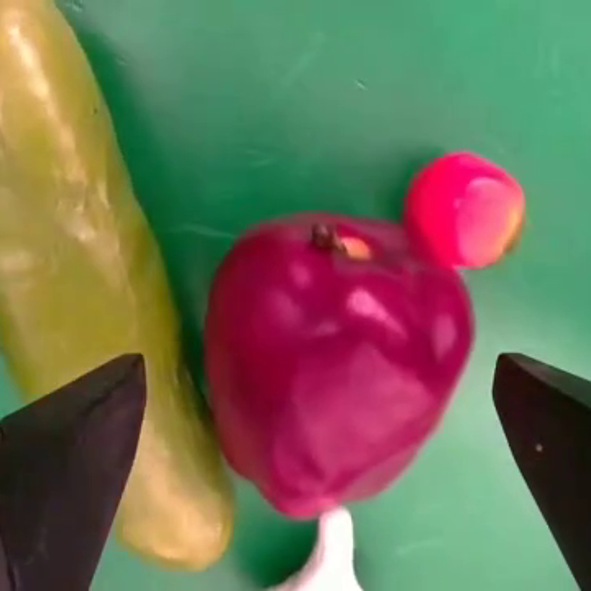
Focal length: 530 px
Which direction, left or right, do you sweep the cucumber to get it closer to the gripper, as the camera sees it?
Right
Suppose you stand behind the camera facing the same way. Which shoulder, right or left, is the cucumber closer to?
Left
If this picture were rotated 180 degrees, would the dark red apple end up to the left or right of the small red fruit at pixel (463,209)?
Right
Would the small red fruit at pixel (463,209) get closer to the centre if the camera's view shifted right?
Yes
